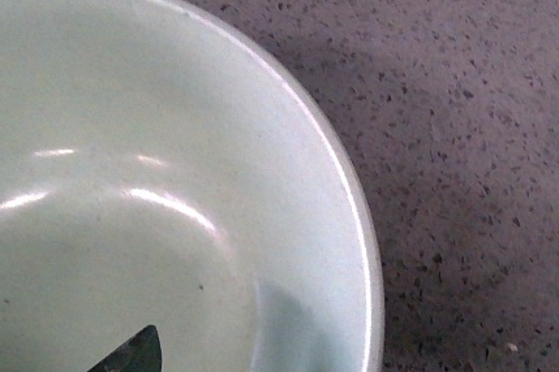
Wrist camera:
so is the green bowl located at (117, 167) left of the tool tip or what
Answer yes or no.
yes
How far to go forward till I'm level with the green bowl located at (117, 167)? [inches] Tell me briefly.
Roughly 1.9 in ahead of the tips.
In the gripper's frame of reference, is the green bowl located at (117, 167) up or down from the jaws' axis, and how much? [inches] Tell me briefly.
Estimate: 0.6 in up.
